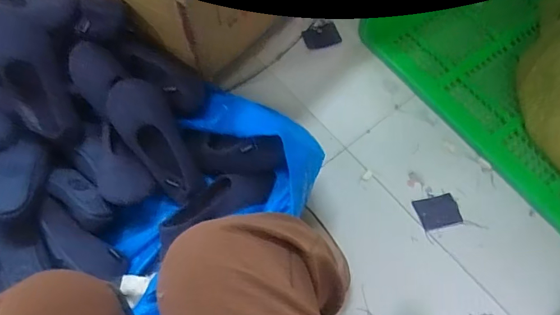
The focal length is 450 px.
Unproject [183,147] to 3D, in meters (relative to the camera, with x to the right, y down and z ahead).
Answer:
(-0.182, -0.018, 0.841)

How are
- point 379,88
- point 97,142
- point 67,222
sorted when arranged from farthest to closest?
1. point 379,88
2. point 97,142
3. point 67,222

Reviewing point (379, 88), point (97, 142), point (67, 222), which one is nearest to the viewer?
point (67, 222)

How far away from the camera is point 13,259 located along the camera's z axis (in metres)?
0.80

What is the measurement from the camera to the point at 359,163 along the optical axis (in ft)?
2.98

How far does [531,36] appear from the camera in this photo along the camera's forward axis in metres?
0.98

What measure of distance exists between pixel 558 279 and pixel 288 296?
2.195 ft

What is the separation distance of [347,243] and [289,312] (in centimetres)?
51.3

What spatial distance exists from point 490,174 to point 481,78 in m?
0.22

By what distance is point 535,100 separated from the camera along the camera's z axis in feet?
2.94

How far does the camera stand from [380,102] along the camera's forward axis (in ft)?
3.18

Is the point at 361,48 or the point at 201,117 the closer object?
the point at 201,117

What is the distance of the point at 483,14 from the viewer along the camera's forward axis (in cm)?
102.0

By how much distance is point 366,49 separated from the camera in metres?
1.02

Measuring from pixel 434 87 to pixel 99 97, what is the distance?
70.0cm

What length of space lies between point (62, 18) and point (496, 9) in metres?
0.92

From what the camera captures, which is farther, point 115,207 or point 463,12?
point 463,12

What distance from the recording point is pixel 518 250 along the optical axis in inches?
32.40

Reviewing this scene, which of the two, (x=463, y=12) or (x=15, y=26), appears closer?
(x=15, y=26)

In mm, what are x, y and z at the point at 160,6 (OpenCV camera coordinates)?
(-200, -252, 746)

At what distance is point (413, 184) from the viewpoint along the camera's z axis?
2.902 feet

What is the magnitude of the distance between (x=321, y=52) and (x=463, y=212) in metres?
0.46

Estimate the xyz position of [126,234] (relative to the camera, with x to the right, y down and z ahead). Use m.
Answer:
(-0.291, 0.146, 0.846)
